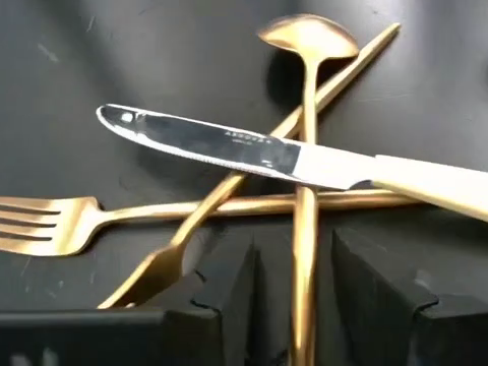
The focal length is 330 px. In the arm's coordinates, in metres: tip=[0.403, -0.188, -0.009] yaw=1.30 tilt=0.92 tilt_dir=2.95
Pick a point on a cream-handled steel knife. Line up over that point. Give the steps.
Cream-handled steel knife: pixel (342, 168)
Going straight down, the gripper lands at: (293, 243)
Error right in the picture ≈ 0.015 m
Error up in the picture ≈ 0.013 m
Picture right, in the arm's axes = (cos(yaw), sin(yaw)) = (cos(1.30), sin(1.30)) = (0.267, 0.964)
Picture up, in the arm's axes = (-sin(yaw), cos(yaw)) = (-0.964, 0.267)
Move = error right * picture right + error up * picture up = 0.015 * (0.267, 0.964) + 0.013 * (-0.964, 0.267) = (-0.009, 0.018) m
Target = tip + move = (0.403, -0.188) + (-0.009, 0.018) = (0.394, -0.170) m
Distance to move = sqrt((-0.009)^2 + 0.018^2) = 0.02012 m
Lined up to begin with (within 0.02 m)? 0.02012 >= 0.02, so no
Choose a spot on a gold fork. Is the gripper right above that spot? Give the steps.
Gold fork: pixel (26, 219)
Going straight down, the gripper lands at: (293, 243)
Error right in the picture ≈ -0.094 m
Error up in the picture ≈ 0.010 m
Picture right, in the arm's axes = (cos(yaw), sin(yaw)) = (cos(1.30), sin(1.30)) = (0.267, 0.964)
Picture up, in the arm's axes = (-sin(yaw), cos(yaw)) = (-0.964, 0.267)
Move = error right * picture right + error up * picture up = -0.094 * (0.267, 0.964) + 0.010 * (-0.964, 0.267) = (-0.035, -0.088) m
Target = tip + move = (0.403, -0.188) + (-0.035, -0.088) = (0.368, -0.276) m
Distance to move = sqrt((-0.035)^2 + (-0.088)^2) = 0.095 m
Lined up (within 0.02 m)? 0.095 >= 0.02, so no
